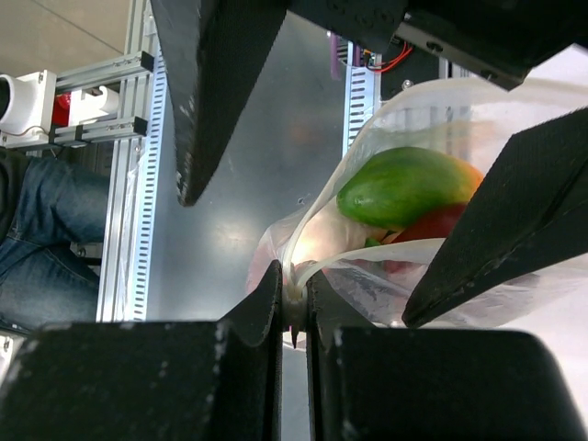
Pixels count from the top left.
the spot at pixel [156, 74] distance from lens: 60.6cm
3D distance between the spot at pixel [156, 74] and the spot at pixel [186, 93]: 57.4cm
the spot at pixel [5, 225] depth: 80.1cm
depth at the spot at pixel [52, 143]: 67.2cm
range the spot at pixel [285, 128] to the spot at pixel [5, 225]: 71.5cm
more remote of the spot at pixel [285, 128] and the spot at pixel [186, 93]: the spot at pixel [285, 128]
